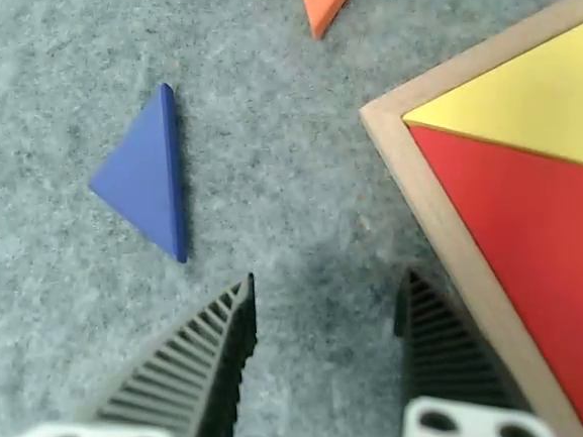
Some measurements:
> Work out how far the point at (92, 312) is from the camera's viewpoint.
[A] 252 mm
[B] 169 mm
B
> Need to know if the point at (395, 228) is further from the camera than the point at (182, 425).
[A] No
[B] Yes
B
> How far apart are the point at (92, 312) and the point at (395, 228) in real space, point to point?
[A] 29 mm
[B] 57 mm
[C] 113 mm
C
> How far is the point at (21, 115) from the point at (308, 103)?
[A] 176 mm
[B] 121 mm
B
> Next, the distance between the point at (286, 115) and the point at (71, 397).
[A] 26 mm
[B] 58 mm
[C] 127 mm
C
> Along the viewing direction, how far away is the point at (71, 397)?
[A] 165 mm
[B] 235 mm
A
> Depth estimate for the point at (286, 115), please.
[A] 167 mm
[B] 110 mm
A
